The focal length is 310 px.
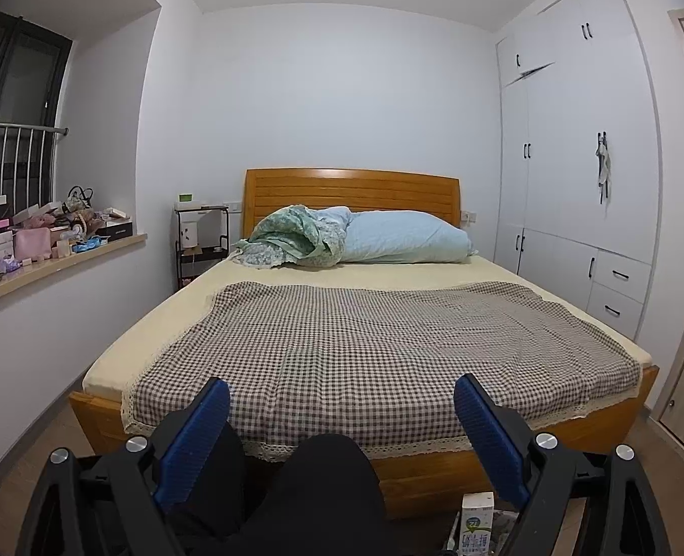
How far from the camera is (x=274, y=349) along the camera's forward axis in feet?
2.386

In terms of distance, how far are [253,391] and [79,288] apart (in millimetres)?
1253

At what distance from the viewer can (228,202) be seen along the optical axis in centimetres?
234.6

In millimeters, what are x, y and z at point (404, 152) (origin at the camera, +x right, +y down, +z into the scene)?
(514, -1038, 2383)

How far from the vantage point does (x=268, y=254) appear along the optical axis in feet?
5.199

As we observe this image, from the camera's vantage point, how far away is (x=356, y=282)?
1394mm

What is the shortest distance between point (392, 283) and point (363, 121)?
5.202 feet

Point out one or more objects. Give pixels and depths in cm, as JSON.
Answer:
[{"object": "checked cloth", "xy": [375, 343], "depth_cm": 78.0}, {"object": "green quilt", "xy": [290, 237], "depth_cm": 159.8}, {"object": "wooden bed", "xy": [446, 489], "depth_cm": 58.3}, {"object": "white milk carton", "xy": [477, 524], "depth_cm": 45.1}, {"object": "blue pillow", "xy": [406, 240], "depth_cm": 180.1}]

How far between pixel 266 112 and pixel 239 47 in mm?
729

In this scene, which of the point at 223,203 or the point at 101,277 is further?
the point at 223,203

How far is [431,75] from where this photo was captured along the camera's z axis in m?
2.219

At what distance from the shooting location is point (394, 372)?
2.102ft

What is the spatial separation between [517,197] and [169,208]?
2780mm

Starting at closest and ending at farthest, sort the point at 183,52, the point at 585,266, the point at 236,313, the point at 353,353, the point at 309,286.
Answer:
1. the point at 353,353
2. the point at 236,313
3. the point at 309,286
4. the point at 585,266
5. the point at 183,52

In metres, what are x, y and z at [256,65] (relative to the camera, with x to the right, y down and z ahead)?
(-0.715, -1.789, 2.082)

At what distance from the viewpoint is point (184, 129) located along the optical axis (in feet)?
6.978

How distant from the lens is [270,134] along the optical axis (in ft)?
7.385

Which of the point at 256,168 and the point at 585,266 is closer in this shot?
the point at 585,266
